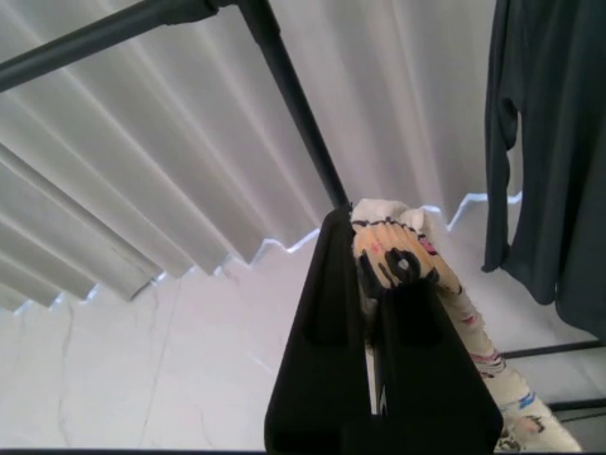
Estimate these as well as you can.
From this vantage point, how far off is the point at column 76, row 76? 103.6 centimetres
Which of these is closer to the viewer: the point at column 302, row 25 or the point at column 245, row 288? the point at column 302, row 25
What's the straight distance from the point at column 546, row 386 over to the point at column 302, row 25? 109.5 centimetres
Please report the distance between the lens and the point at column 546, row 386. 101.2 centimetres
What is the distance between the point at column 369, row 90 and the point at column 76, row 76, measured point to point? 75.2 centimetres
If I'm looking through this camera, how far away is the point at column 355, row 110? 117.1 centimetres
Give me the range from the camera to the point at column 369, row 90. 112.0 centimetres
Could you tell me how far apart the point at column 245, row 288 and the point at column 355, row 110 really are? 78.9 centimetres
